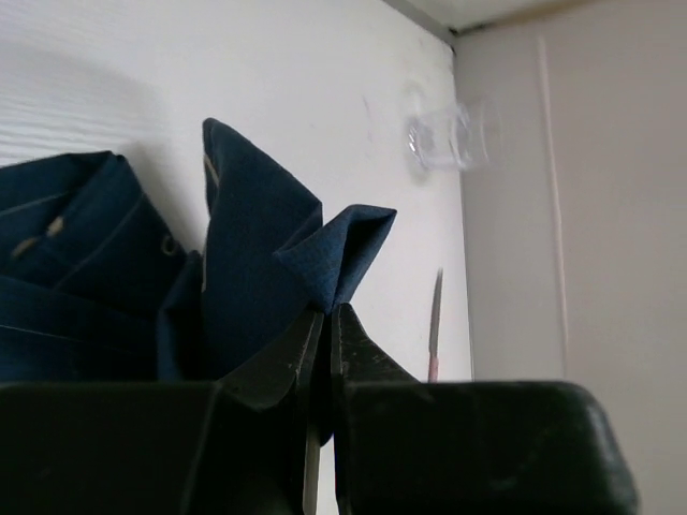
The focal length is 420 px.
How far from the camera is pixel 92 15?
210mm

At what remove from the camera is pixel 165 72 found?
243 mm

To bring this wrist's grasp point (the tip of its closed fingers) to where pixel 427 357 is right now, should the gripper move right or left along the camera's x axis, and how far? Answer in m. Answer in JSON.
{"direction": "right", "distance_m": 0.112}

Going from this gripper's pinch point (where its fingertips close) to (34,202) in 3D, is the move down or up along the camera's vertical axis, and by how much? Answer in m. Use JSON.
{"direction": "up", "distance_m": 0.043}

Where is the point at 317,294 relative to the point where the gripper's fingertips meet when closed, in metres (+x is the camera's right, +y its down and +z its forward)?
(-0.003, -0.007, -0.025)

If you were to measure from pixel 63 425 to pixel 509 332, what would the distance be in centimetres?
76.3

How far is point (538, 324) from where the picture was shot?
70.2cm

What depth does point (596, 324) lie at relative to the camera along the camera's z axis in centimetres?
65.9

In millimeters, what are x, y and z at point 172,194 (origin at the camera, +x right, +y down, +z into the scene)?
(-102, -40, 245)

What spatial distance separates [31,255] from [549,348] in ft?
2.36

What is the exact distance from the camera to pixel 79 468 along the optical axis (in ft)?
0.10

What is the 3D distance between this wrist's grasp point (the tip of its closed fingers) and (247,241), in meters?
0.04

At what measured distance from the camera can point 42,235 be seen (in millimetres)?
182

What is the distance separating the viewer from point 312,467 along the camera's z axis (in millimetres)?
98

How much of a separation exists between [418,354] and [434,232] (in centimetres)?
16.4

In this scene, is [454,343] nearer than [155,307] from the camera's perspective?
No

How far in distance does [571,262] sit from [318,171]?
0.50 meters

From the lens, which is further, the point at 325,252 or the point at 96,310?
the point at 96,310

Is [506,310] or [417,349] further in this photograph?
[506,310]

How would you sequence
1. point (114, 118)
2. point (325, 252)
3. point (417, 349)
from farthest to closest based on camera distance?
point (417, 349)
point (114, 118)
point (325, 252)

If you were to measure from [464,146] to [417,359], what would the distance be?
0.856 feet

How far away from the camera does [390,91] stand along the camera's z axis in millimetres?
465

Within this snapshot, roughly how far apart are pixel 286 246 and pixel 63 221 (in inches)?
4.81

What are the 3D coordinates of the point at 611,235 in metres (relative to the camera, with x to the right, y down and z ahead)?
(0.401, -0.043, 0.631)

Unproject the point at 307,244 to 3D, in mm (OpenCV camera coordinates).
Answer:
(-12, -6, 125)

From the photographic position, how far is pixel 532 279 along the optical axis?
2.284 ft

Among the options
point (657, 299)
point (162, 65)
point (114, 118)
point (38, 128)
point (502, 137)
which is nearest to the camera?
point (38, 128)
